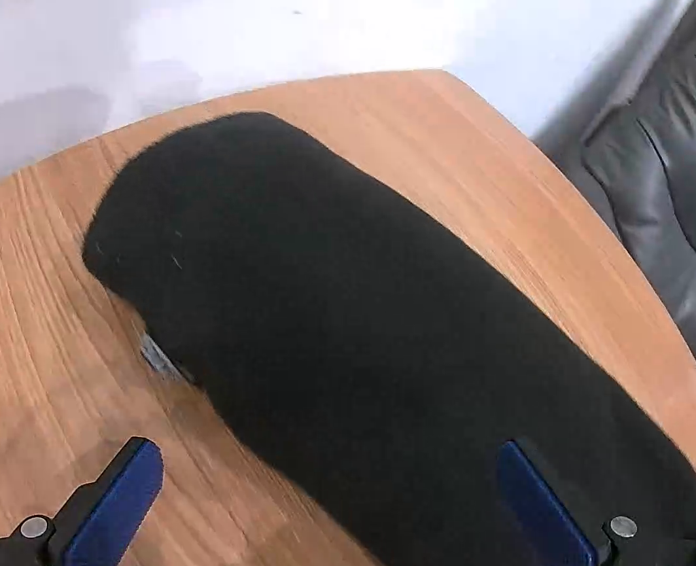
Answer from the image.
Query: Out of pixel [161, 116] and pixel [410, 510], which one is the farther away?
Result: pixel [161, 116]
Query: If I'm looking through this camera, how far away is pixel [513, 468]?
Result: 94 mm
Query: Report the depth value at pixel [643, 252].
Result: 553 mm
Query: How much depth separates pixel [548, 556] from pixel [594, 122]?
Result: 543 mm
